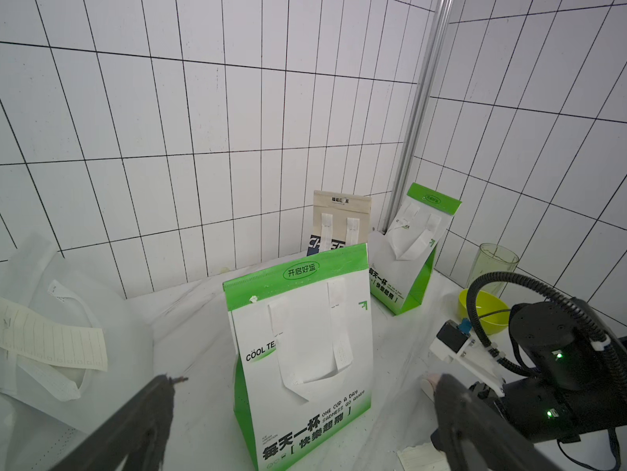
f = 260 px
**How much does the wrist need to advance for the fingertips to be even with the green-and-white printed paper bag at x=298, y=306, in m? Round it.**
The green-and-white printed paper bag at x=298, y=306: 0.19m.

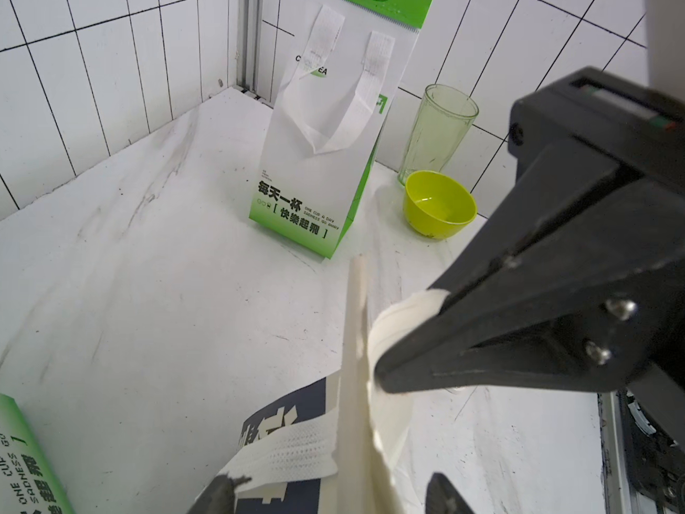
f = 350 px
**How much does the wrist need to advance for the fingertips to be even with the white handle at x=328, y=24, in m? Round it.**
The white handle at x=328, y=24: 0.36m.

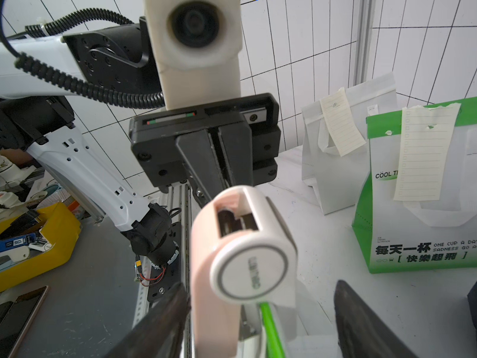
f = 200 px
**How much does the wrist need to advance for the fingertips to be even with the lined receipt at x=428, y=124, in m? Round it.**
The lined receipt at x=428, y=124: 0.23m.

